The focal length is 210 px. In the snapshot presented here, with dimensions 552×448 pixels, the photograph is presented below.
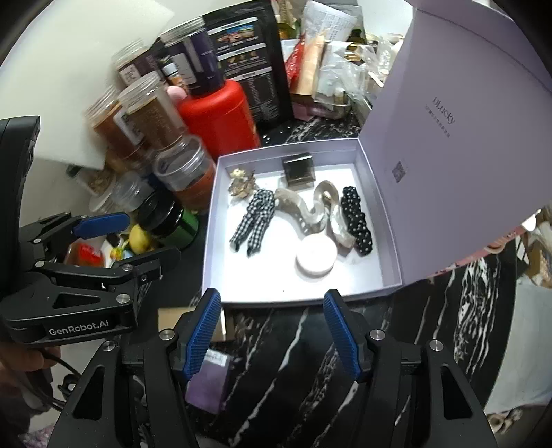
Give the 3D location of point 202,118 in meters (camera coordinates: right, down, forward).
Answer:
(-0.100, -0.145, 0.251)

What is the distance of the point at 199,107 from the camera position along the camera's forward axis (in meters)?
0.24

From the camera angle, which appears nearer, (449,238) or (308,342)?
(449,238)

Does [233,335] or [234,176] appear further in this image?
[234,176]

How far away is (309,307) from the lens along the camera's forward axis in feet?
0.81

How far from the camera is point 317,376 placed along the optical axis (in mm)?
203

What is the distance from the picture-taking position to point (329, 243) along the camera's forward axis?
0.853 ft

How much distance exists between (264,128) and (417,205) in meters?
0.33

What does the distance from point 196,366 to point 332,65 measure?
444mm

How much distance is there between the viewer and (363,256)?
0.850 ft

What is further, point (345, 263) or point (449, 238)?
point (345, 263)

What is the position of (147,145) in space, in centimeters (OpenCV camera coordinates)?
(-18.1, -11.2, 24.5)

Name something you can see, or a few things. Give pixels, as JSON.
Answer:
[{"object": "box lid", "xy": [446, 113]}]

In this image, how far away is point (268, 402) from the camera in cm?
19.5

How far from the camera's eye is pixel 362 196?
0.30 metres

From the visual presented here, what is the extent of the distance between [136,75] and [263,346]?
0.42 m

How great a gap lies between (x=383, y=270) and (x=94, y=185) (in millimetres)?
452

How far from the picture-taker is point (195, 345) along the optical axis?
7.0 cm
